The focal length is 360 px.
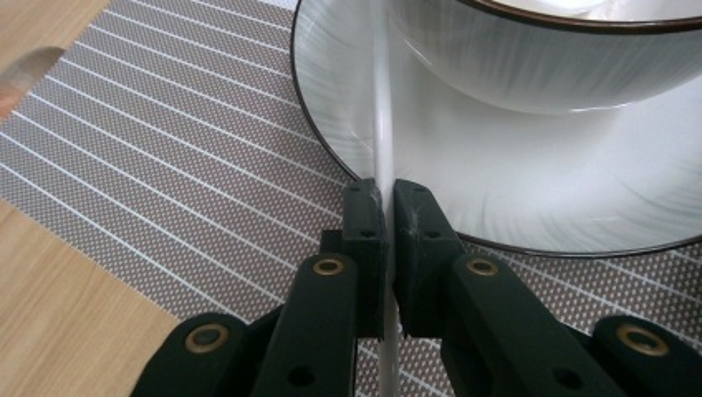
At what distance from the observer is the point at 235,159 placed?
159mm

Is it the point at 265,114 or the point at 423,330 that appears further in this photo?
the point at 265,114

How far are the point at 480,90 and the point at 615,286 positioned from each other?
8.0cm

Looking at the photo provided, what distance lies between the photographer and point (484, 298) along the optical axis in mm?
61

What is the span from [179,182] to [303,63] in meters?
0.077

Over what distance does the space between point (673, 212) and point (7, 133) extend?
0.288m

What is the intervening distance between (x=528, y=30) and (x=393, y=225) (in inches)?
2.11

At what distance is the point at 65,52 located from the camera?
20.4 cm

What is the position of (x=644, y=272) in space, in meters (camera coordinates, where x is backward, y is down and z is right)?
(-0.118, 0.024, 0.097)

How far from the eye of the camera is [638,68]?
78 mm

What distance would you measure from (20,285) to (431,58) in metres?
0.190

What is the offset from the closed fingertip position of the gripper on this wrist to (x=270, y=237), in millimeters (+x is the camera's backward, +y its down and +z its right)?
(-30, 8, -42)

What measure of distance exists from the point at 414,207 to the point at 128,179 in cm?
14.1

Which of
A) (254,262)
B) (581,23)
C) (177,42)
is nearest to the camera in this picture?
(581,23)

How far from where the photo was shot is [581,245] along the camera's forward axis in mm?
97

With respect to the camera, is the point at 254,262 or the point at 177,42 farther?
the point at 177,42

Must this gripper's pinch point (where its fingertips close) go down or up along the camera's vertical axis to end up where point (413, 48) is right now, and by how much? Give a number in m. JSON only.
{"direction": "up", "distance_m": 0.049}

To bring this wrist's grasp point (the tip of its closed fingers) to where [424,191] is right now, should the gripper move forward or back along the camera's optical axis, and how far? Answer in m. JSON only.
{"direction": "back", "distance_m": 0.017}

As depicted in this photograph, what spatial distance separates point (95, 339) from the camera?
0.459ft

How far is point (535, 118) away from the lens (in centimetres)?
13.4

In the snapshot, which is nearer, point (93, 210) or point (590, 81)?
point (590, 81)

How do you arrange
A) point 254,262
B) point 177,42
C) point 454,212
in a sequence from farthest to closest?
point 177,42 → point 254,262 → point 454,212

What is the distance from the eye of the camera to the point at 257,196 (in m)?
0.151

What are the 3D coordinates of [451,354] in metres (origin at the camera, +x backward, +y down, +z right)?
(-0.073, 0.032, 0.020)

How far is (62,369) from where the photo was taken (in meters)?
0.138

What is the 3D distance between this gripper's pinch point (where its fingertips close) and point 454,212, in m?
0.024

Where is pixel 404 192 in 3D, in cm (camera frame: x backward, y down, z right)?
(-9.5, -0.2, 1.4)
